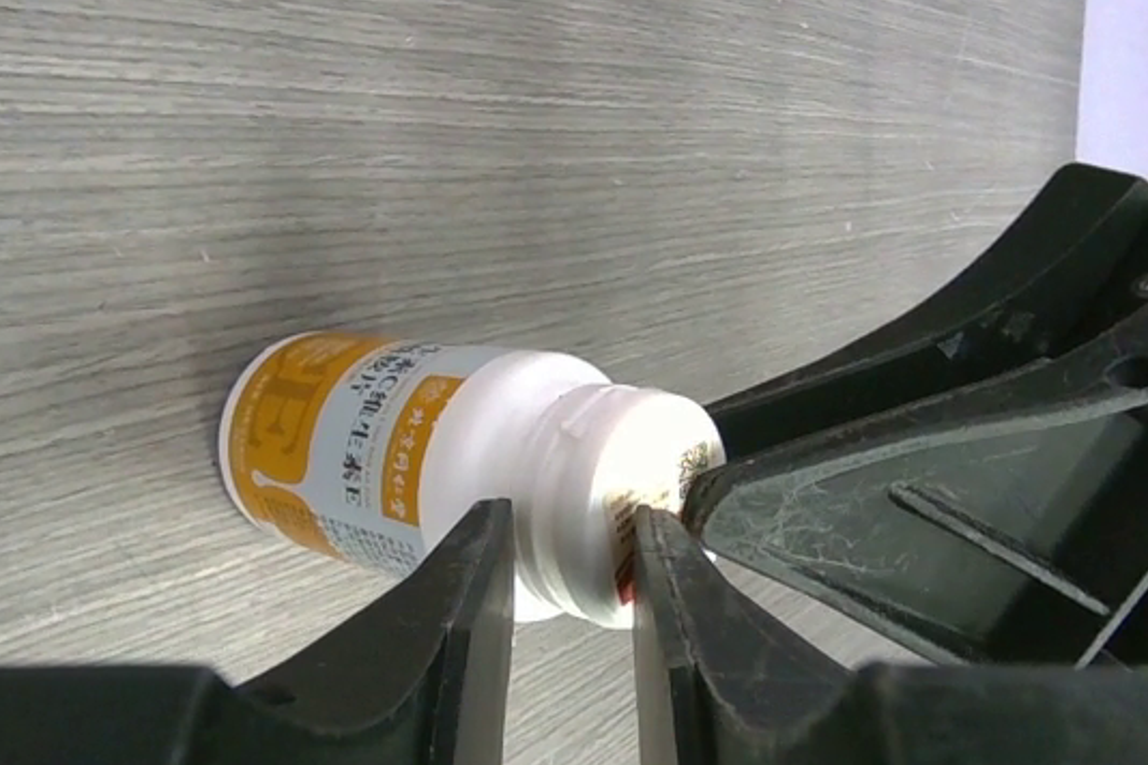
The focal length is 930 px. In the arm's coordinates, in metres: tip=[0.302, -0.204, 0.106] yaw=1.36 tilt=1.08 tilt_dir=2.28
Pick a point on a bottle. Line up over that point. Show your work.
Bottle: pixel (379, 432)
Spot straight below the gripper: (564, 522)
Gap right in the image ≈ -0.004 m
Gap up in the image ≈ 0.011 m
Image right, in the arm's axes = (cos(yaw), sin(yaw)) = (cos(1.36), sin(1.36)) = (0.209, 0.978)
Image up, in the arm's axes = (-sin(yaw), cos(yaw)) = (-0.978, 0.209)
Move = gap right * image right + gap up * image up = -0.004 * (0.209, 0.978) + 0.011 * (-0.978, 0.209) = (-0.012, -0.002) m
Goal = tip + move = (0.302, -0.204) + (-0.012, -0.002) = (0.290, -0.206) m
Length of the move = sqrt((-0.012)^2 + (-0.002)^2) = 0.012 m
Lined up already (within 0.02 m)? 0.012 < 0.02, so yes
